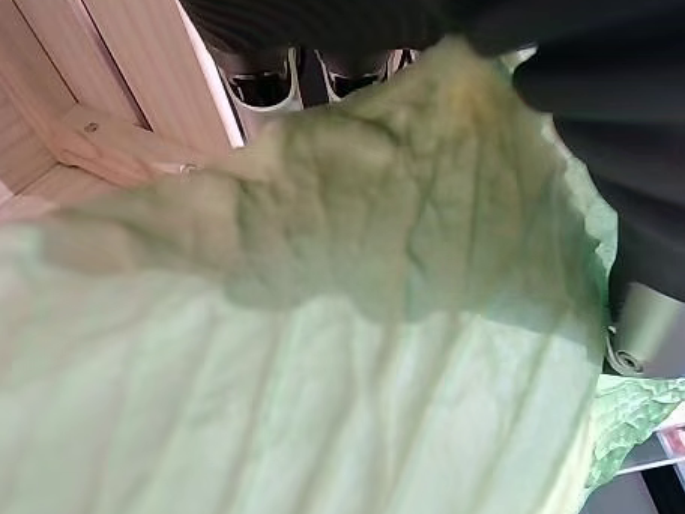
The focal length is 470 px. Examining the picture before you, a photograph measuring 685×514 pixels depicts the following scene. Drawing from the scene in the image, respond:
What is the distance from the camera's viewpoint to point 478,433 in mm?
86

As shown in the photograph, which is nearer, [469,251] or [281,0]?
[281,0]

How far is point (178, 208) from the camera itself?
0.086 meters

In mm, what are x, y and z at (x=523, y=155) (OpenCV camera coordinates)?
(42, -24, 107)

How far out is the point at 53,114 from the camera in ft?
1.245

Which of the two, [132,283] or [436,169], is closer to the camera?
[132,283]

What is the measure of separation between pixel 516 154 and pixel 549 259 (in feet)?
0.086

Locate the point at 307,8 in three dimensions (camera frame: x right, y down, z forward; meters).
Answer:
(-0.005, -0.037, 0.076)

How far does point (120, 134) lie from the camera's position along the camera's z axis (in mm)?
367

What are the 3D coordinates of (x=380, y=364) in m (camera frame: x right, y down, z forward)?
(0.007, 0.021, 0.089)

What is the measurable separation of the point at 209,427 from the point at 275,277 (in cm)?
2.7

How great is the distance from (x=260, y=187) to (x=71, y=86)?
0.343 meters

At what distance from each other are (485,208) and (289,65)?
53 millimetres

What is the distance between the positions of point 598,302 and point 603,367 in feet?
0.047

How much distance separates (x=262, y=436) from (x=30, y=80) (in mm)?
378

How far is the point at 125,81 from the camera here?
336 millimetres

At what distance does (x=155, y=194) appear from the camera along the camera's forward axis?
0.087 meters

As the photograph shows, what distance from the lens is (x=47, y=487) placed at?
0.070 m

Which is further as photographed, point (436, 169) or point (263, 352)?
point (436, 169)

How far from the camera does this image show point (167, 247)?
83 millimetres

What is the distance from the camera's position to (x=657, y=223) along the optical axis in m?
0.057
